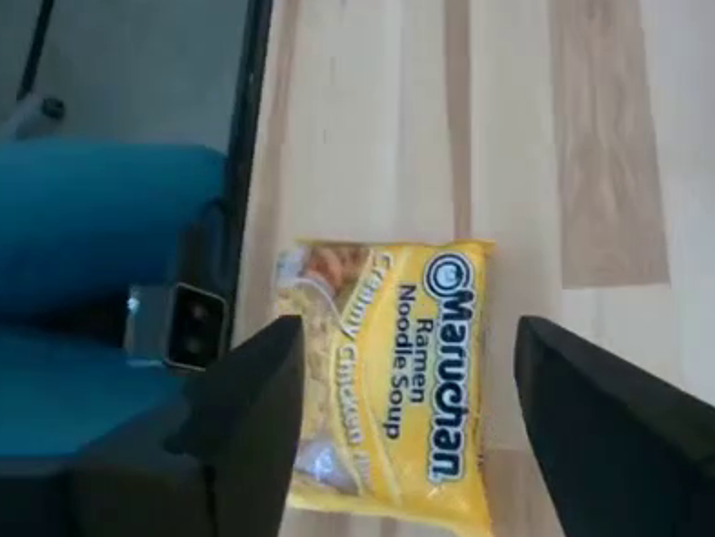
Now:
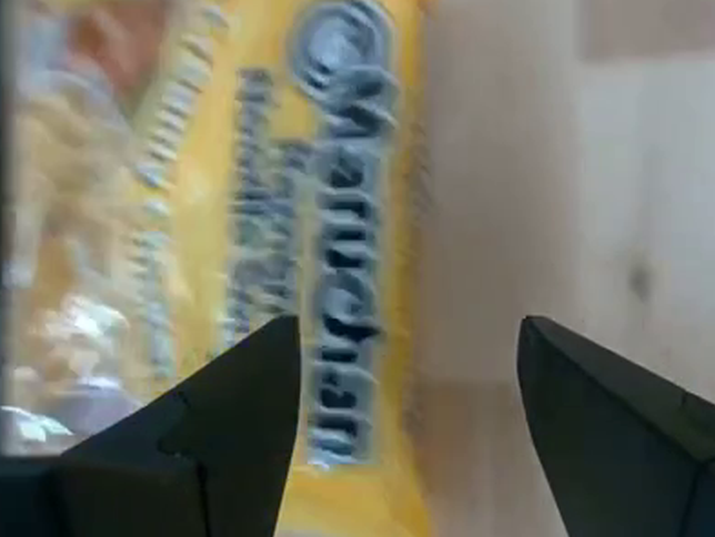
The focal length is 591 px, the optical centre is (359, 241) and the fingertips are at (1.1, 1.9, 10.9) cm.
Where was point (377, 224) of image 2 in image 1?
[467, 359]
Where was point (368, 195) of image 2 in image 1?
[463, 346]
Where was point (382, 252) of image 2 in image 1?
[470, 373]
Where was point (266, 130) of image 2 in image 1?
[414, 314]
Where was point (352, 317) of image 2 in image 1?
[454, 403]
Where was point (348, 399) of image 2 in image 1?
[450, 445]
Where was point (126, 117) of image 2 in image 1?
[338, 303]
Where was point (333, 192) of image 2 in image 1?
[446, 344]
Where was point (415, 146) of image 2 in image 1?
[484, 324]
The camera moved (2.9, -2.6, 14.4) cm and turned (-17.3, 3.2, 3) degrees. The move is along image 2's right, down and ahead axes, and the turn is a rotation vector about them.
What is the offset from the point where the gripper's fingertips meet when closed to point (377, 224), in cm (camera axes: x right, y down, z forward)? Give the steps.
Match in image 1: (467, 359)
Lens distortion: small
Without the rotation = (467, 359) rotated by (17.3, -3.2, -3) degrees = (433, 174)
Disparity in x = 433 - 377 = 56 px
Pixels from centre = 433 - 359 = 74 px
Depth = (focal length * move right - pixels from centre * move ahead) / disparity = (591 * 2.9 - 74 * 14.4) / 56 = (1713.9 - 1065.6) / 56 = 648.3 / 56 = 11.6 cm
Right of the camera = (x - centre x) * depth / focal length = (377 - 359) * 11.6 / 591 = 0.4 cm
Down from the camera = (y - centre y) * depth / focal length = (224 - 241) * 11.6 / 591 = -0.3 cm
Offset = (right, down, depth) - fingertips = (0.4, -0.3, 11.6) - (1.1, 1.9, 10.9) = (-0.7, -2.2, 0.7) cm
Between the fingers? no
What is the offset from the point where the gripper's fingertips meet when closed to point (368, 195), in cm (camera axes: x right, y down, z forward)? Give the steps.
Match in image 1: (463, 346)
Lens distortion: small
Without the rotation = (463, 346) rotated by (17.3, -3.2, -3) degrees = (429, 161)
Disparity in x = 429 - 368 = 61 px
Pixels from centre = 429 - 359 = 70 px
Depth = (focal length * move right - pixels from centre * move ahead) / disparity = (591 * 2.9 - 70 * 14.4) / 61 = (1713.9 - 1008) / 61 = 705.9 / 61 = 11.6 cm
Right of the camera = (x - centre x) * depth / focal length = (368 - 359) * 11.6 / 591 = 0.2 cm
Down from the camera = (y - centre y) * depth / focal length = (195 - 241) * 11.6 / 591 = -0.9 cm
Offset = (right, down, depth) - fingertips = (0.2, -0.9, 11.6) - (1.1, 1.9, 10.9) = (-0.9, -2.8, 0.7) cm
Between the fingers? no
